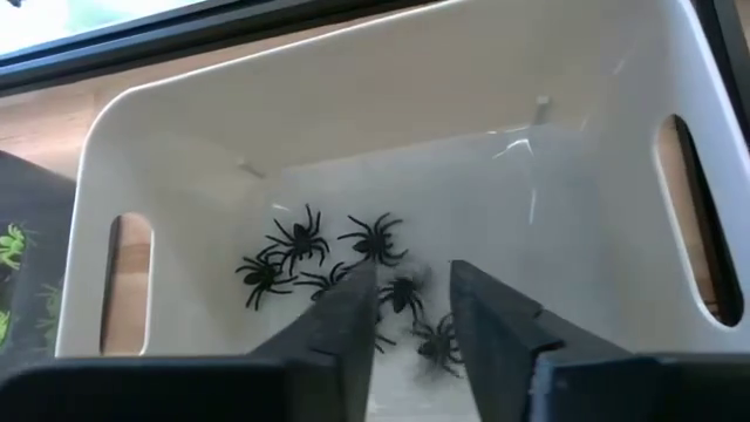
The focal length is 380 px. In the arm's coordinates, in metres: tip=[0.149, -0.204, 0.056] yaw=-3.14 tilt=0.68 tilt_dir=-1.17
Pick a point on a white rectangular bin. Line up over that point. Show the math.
White rectangular bin: pixel (586, 141)
Where the gripper would land: (450, 288)
Error right in the picture ≈ 0.062 m
Error up in the picture ≈ 0.061 m
Picture right, in the arm's axes = (cos(yaw), sin(yaw)) = (cos(-3.14), sin(-3.14)) = (-1.000, -0.002)
Picture up, in the arm's axes = (-sin(yaw), cos(yaw)) = (0.002, -1.000)
Move = error right × picture right + error up × picture up = 0.062 × (-1.000, -0.002) + 0.061 × (0.002, -1.000) = (-0.062, -0.061) m
Goal = tip + move = (0.149, -0.204) + (-0.062, -0.061) = (0.087, -0.265) m
Length of the move = √((-0.062)² + (-0.061)²) = 0.087 m
Lined up before moving (within 0.02 m)? 0.087 ≥ 0.02, so no
